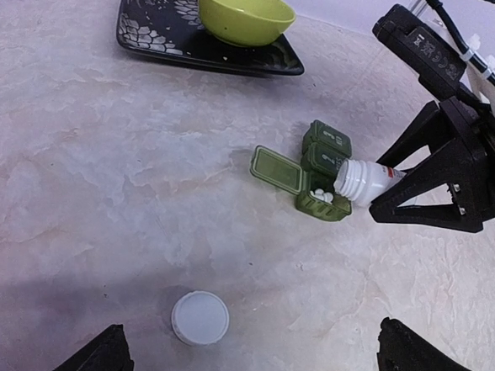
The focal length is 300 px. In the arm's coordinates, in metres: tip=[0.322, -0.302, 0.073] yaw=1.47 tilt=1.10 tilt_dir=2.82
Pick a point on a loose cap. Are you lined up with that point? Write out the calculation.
Loose cap: pixel (200, 317)
Spot straight below the gripper: (206, 354)
Offset right in the image ≈ -0.006 m
Offset up in the image ≈ 0.019 m
Image right, in the arm's axes = (cos(yaw), sin(yaw)) = (cos(1.47), sin(1.47)) = (0.101, 0.995)
Image up, in the arm's axes = (-sin(yaw), cos(yaw)) = (-0.995, 0.101)
Move = offset right * image right + offset up * image up = -0.006 * (0.101, 0.995) + 0.019 * (-0.995, 0.101) = (-0.020, -0.004) m
New position = tip + move = (0.322, -0.302) + (-0.020, -0.004) = (0.302, -0.306) m
Distance to move = sqrt((-0.020)^2 + (-0.004)^2) = 0.02040 m
Lined up (within 0.02 m)? 0.02040 >= 0.02, so no
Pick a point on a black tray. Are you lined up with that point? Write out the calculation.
Black tray: pixel (157, 39)
Spot straight below the gripper: (206, 354)
Offset right in the image ≈ -0.076 m
Offset up in the image ≈ 0.260 m
Image right, in the arm's axes = (cos(yaw), sin(yaw)) = (cos(1.47), sin(1.47)) = (0.101, 0.995)
Image up, in the arm's axes = (-sin(yaw), cos(yaw)) = (-0.995, 0.101)
Move = offset right * image right + offset up * image up = -0.076 * (0.101, 0.995) + 0.260 * (-0.995, 0.101) = (-0.266, -0.049) m
New position = tip + move = (0.322, -0.302) + (-0.266, -0.049) = (0.056, -0.351) m
Distance to move = sqrt((-0.266)^2 + (-0.049)^2) = 0.270 m
Lined up (within 0.02 m)? 0.270 >= 0.02, so no
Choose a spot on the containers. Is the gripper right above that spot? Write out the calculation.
Containers: pixel (323, 172)
Spot straight below the gripper: (206, 354)
Offset right in the image ≈ 0.078 m
Offset up in the image ≈ 0.130 m
Image right, in the arm's axes = (cos(yaw), sin(yaw)) = (cos(1.47), sin(1.47)) = (0.101, 0.995)
Image up, in the arm's axes = (-sin(yaw), cos(yaw)) = (-0.995, 0.101)
Move = offset right * image right + offset up * image up = 0.078 * (0.101, 0.995) + 0.130 * (-0.995, 0.101) = (-0.121, 0.091) m
New position = tip + move = (0.322, -0.302) + (-0.121, 0.091) = (0.201, -0.211) m
Distance to move = sqrt((-0.121)^2 + 0.091^2) = 0.151 m
Lined up (within 0.02 m)? 0.151 >= 0.02, so no
